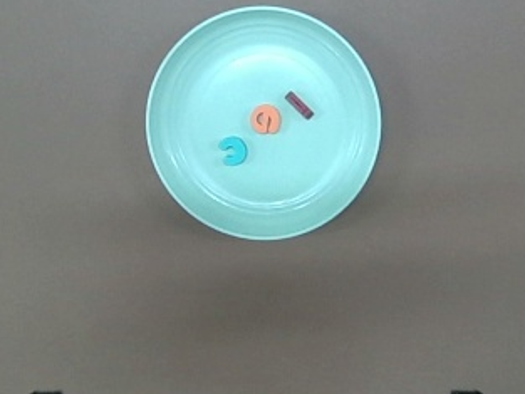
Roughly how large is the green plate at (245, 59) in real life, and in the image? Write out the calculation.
Actual size: about 19.6 cm
Opposite edges: (146, 123), (379, 123)
Apparent size = 379 - 146 = 233 px
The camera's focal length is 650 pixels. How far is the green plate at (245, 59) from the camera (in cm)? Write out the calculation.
Depth = focal length * actual size / apparent size = 650 * 19.6 / 233 = 54.7 cm
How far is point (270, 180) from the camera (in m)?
0.574
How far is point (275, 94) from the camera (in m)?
0.563
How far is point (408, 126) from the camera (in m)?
0.575
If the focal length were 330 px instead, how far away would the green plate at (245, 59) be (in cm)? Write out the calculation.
Depth = focal length * actual size / apparent size = 330 * 19.6 / 233 = 27.8 cm
